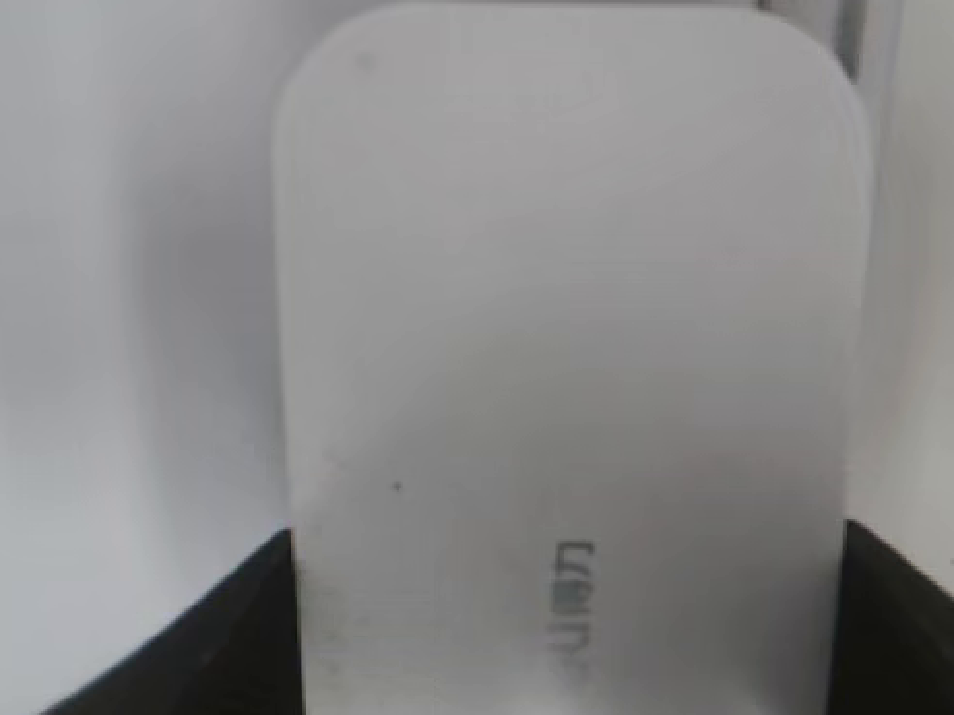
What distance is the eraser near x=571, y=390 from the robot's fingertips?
Roughly 1.4 inches.
